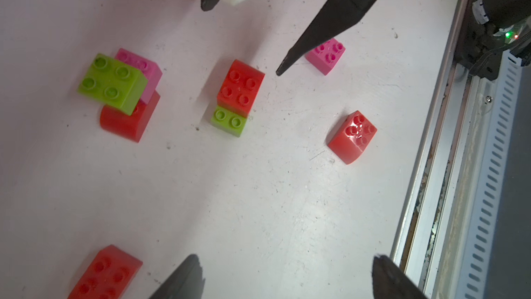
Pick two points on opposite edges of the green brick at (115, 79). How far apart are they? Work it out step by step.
True size ≈ 3.0 cm
Edge pixels: (104, 103), (123, 63)
Size in the image = √((123 − 104)² + (103 − 63)²) = 44 px
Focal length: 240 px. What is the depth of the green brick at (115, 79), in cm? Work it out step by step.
Distance from the camera = focal length × true size ÷ size in the image = 240 × 3.0 ÷ 44 = 16.4 cm
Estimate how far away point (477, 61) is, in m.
0.329
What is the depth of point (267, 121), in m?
0.254
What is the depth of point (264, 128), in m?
0.253
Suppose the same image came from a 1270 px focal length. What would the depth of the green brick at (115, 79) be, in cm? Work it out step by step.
Distance from the camera = focal length × true size ÷ size in the image = 1270 × 3.0 ÷ 44 = 86.6 cm
